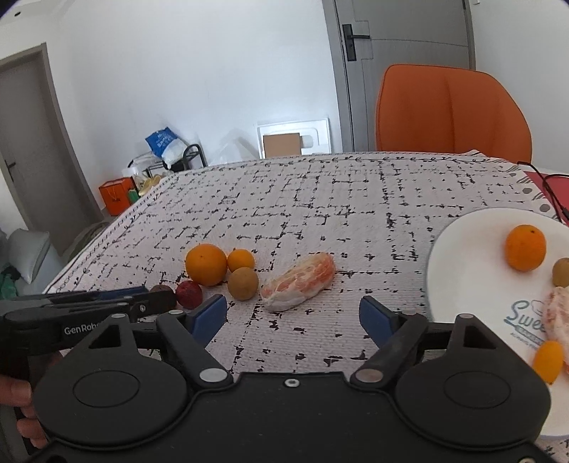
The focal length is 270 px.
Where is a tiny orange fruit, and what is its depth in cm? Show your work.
Pixel: (240, 258)
Edges: (227, 261), (253, 257)
Apparent span = sqrt((253 - 227)**2 + (261 - 257)**2) = 26 px
True span ~ 2.4 cm
Distance from the camera = focal length * true span / apparent span = 270 * 2.4 / 26 = 24.9 cm
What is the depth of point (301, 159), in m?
0.448
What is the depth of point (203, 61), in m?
1.412
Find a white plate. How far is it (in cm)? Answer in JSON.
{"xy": [469, 275], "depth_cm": 17.2}
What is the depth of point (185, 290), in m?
0.208
